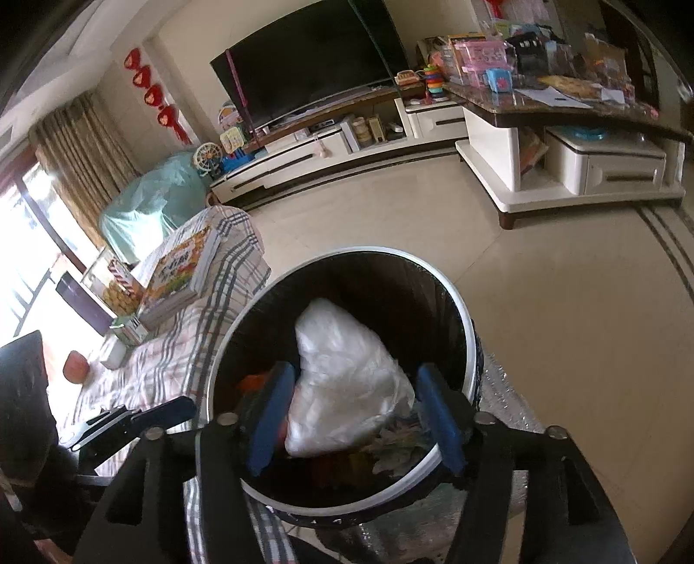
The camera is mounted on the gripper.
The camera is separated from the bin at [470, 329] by 5.2 inches.
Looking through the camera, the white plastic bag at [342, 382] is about 7.1 inches away.
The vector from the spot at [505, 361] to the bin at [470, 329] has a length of 21.8 inches.
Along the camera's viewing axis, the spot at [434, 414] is 3.6 inches out.
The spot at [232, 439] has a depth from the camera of 2.7 inches.
